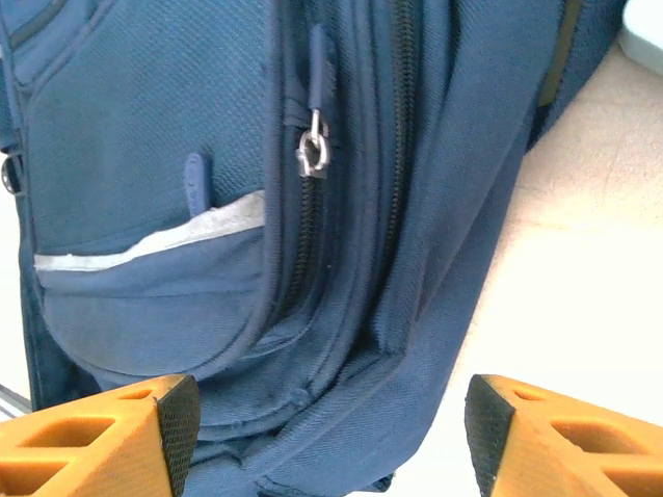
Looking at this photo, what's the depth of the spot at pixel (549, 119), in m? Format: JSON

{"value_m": 0.130}

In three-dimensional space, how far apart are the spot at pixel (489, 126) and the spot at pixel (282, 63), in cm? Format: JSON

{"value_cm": 5.9}

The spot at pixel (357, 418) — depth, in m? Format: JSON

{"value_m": 0.145}

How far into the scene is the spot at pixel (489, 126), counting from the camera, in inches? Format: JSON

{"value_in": 4.5}

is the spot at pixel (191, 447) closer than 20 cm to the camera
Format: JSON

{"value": true}

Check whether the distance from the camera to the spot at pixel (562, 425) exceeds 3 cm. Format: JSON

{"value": true}

